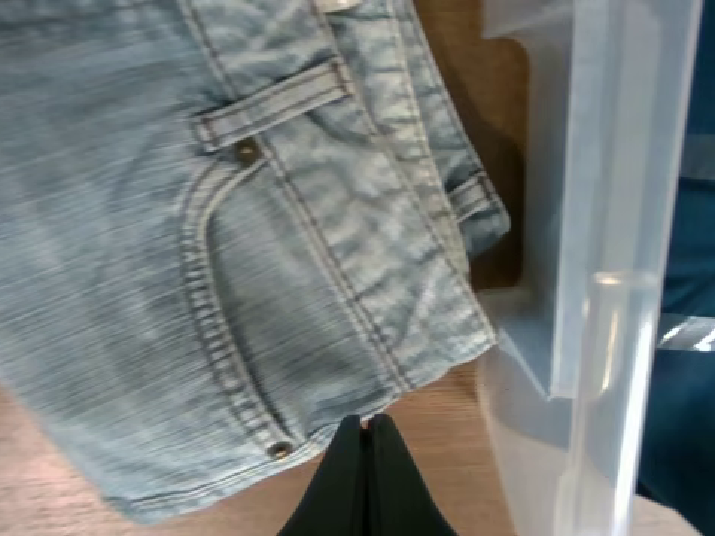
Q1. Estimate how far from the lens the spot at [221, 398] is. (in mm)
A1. approximately 175 mm

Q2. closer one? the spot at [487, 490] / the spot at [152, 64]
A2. the spot at [152, 64]

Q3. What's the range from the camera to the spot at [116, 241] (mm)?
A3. approximately 170 mm

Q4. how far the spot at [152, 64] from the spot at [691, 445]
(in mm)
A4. approximately 216 mm

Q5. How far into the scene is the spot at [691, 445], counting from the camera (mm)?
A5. approximately 159 mm

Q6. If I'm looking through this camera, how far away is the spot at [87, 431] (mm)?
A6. approximately 177 mm

